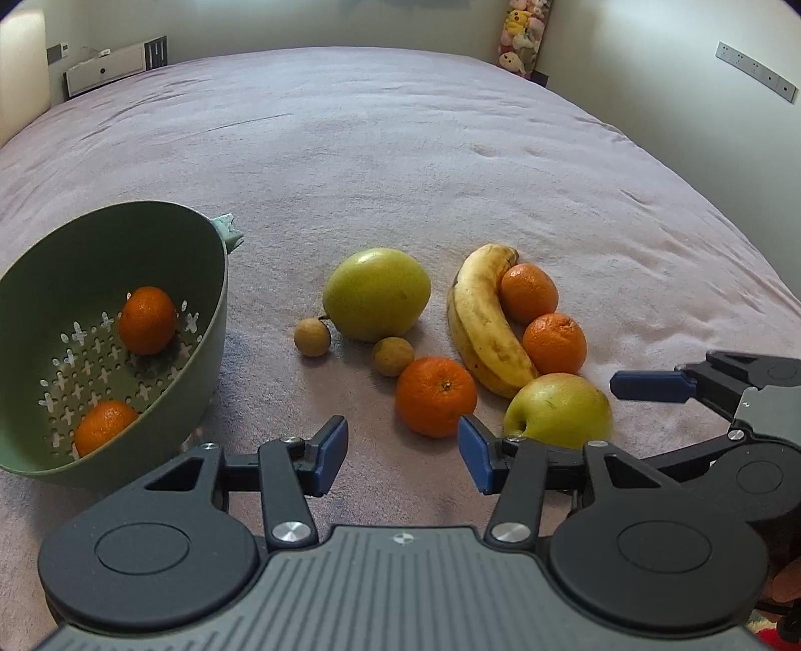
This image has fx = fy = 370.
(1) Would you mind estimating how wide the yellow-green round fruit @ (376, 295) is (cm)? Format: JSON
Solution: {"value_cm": 6.1}
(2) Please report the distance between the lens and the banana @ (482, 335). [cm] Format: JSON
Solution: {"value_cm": 23.8}
